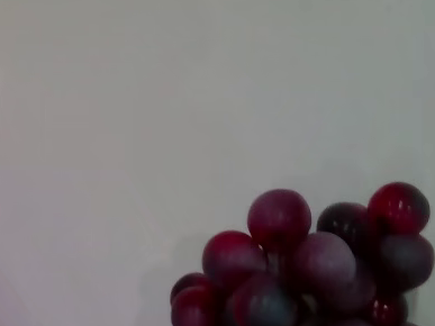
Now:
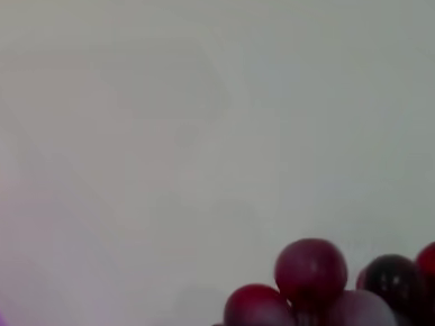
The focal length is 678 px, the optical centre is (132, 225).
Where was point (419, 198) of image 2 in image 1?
[313, 137]
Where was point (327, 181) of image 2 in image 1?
[230, 131]
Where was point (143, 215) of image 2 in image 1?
[65, 182]
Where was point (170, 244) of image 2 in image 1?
[91, 207]
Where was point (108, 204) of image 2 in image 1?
[33, 175]
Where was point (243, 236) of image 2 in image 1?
[156, 192]
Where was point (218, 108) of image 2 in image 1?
[129, 71]
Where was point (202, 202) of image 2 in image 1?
[119, 164]
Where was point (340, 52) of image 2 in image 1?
[239, 2]
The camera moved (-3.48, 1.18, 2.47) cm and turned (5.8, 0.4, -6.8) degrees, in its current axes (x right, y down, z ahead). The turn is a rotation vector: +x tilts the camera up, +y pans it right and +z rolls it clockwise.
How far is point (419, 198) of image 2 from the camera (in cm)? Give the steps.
Match in image 1: (313, 137)
Lens distortion: small
With the camera's turn undone = (313, 137) rotated by (-5.8, -0.4, 6.8) degrees = (312, 228)
Shift in x = 312 − 419 = -107 px
Pixels from centre = 312 − 132 = 180 px
Depth = (focal length × move right − pixels from centre × move ahead) / shift = (678 × (-3.48) − 180 × 2.47) / (-107) = (-2359.44 − 444.6) / (-107) = -2804.04 / (-107) = 26.2 cm
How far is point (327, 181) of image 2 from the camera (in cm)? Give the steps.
Match in image 1: (230, 131)
Lens distortion: small
With the camera's turn undone = (230, 131) rotated by (-5.8, -0.4, 6.8) degrees = (231, 212)
Shift in x = 231 − 327 = -96 px
Pixels from centre = 231 − 132 = 99 px
Depth = (focal length × move right − pixels from centre × move ahead) / shift = (678 × (-3.48) − 99 × 2.47) / (-96) = (-2359.44 − 244.53) / (-96) = -2603.97 / (-96) = 27.1 cm
